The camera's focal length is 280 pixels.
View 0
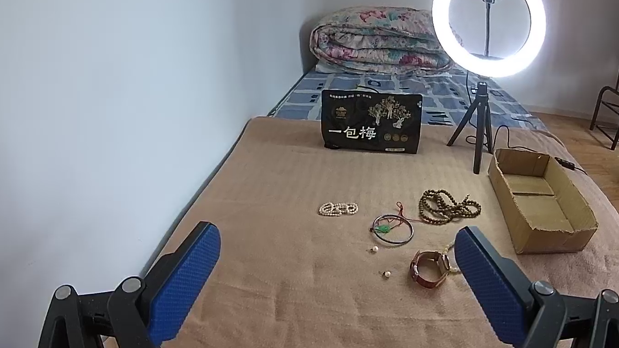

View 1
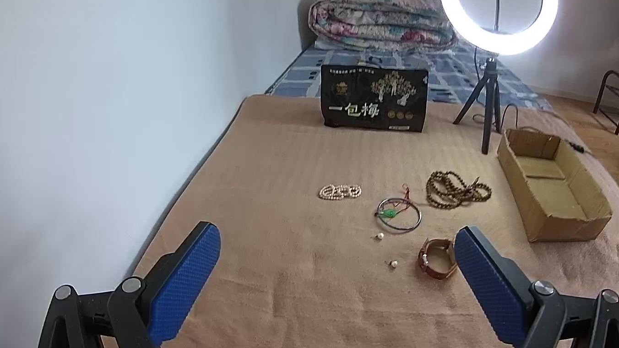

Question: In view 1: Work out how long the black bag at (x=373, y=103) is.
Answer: 0.240 m

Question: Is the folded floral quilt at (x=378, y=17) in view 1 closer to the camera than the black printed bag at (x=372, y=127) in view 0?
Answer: no

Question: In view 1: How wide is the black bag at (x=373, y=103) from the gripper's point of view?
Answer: 0.139 m

